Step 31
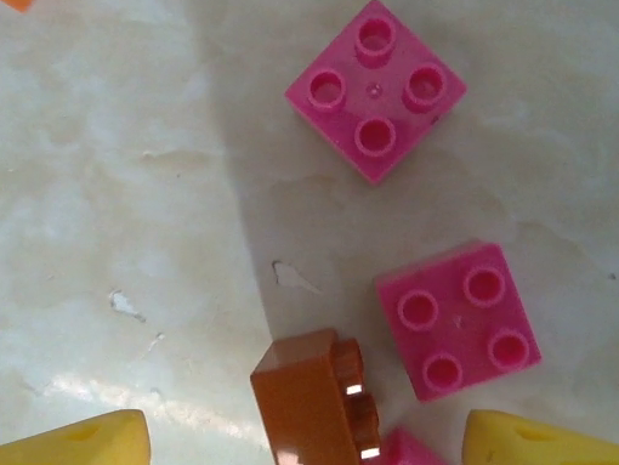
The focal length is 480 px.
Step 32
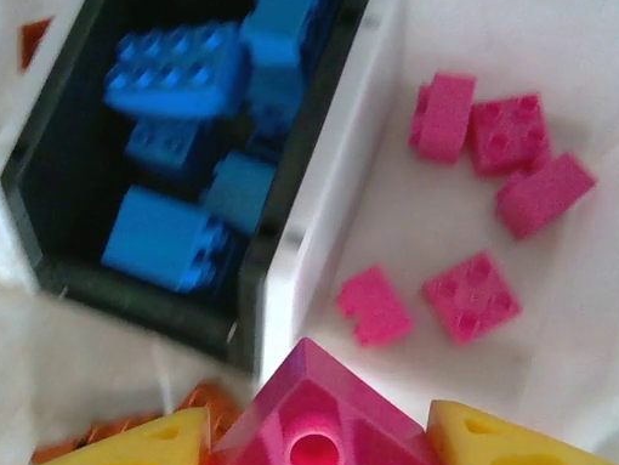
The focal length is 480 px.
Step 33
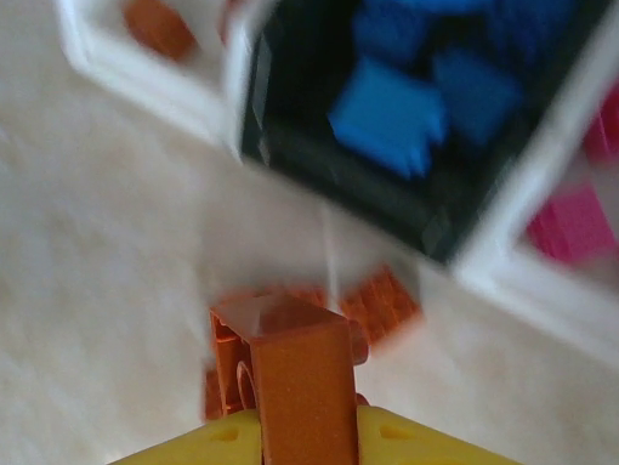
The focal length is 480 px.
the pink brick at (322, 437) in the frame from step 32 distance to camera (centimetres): 8
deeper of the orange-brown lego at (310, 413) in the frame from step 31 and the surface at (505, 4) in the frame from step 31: surface at (505, 4) in the frame from step 31
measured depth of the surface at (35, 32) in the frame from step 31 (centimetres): 14
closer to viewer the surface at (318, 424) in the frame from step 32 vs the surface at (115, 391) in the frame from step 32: surface at (318, 424) in the frame from step 32
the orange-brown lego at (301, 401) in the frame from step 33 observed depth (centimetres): 8
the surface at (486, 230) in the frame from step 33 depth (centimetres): 19
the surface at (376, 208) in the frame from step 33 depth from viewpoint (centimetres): 22
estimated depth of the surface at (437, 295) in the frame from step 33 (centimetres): 24
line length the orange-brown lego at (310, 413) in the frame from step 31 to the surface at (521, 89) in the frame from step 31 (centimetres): 10
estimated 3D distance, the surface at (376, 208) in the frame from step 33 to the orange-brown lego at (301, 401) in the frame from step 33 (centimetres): 15
